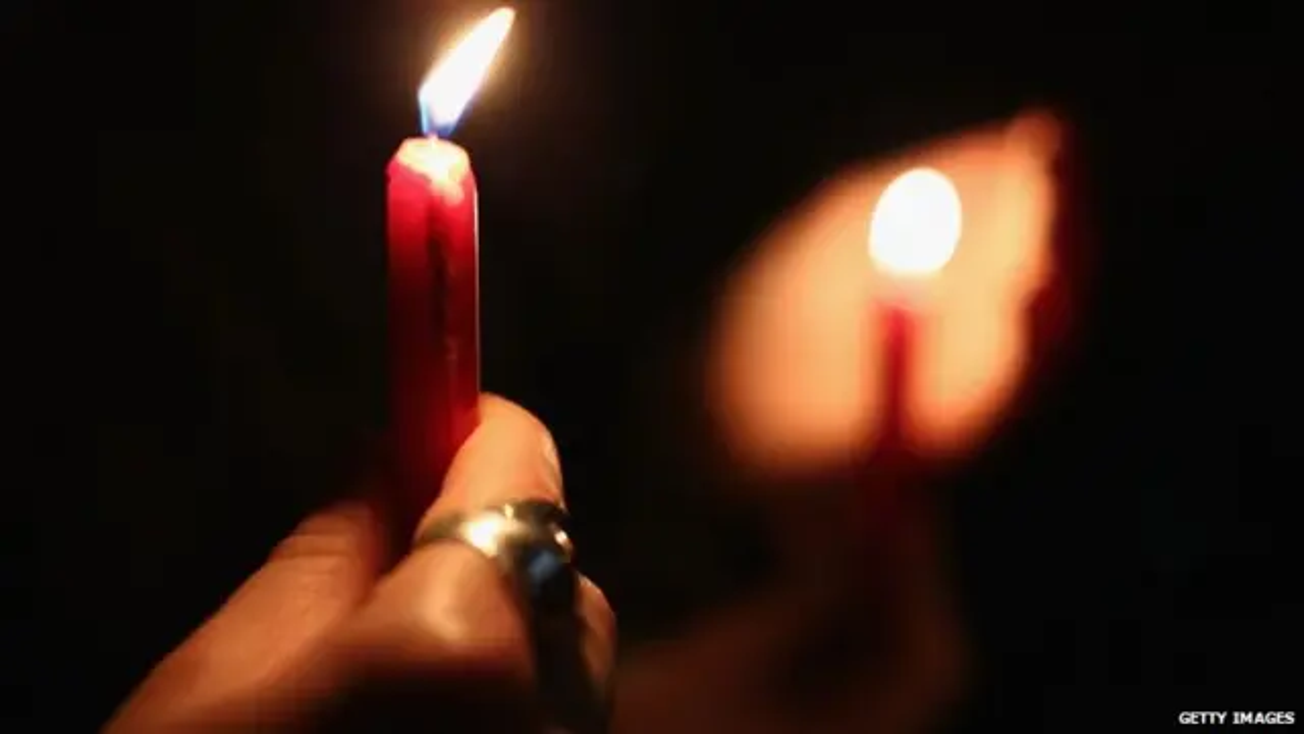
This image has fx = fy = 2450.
Q: Let me know the length of the silver ring at (518,551). Say it as you would aloud.
A: twenty-six millimetres
Q: Camera-to-silver ring at (518,551) range? Say it as you would aloud.
A: four hundred fifty-five millimetres
